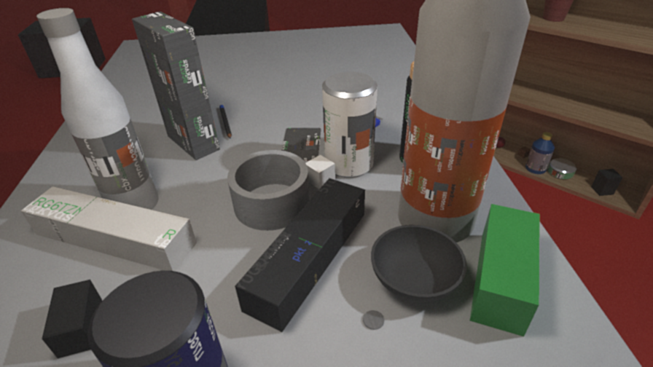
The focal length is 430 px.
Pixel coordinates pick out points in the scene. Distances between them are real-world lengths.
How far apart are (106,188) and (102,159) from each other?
0.042m

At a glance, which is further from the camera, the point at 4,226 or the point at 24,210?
the point at 4,226

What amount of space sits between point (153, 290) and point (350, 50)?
721 millimetres

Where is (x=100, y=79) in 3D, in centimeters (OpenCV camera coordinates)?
(-22.6, -10.4, 42.8)

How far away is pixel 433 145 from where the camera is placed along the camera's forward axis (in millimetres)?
395

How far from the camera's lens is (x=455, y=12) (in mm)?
325

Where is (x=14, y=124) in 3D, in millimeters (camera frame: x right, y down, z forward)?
(-1386, -261, 1905)

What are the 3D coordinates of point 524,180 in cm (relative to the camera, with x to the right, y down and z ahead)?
(69.5, -0.9, 150.3)

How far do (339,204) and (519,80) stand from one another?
1324 mm

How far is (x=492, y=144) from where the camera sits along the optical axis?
39.8cm

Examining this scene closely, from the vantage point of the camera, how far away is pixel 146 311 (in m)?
0.281

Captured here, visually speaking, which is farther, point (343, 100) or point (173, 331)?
point (343, 100)

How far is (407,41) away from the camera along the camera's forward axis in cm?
93.1

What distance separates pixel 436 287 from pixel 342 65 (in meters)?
0.542

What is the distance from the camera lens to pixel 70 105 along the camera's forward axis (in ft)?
1.383

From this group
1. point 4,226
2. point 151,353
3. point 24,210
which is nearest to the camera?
point 151,353

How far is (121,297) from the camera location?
0.290 meters

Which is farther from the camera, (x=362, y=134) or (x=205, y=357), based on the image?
(x=362, y=134)

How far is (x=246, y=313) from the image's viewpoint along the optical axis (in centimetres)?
40.2

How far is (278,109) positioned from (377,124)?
0.562 ft

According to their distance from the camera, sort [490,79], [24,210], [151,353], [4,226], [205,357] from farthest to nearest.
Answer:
[4,226]
[24,210]
[490,79]
[205,357]
[151,353]

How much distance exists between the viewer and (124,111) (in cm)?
45.5

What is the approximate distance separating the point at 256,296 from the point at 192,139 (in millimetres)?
289
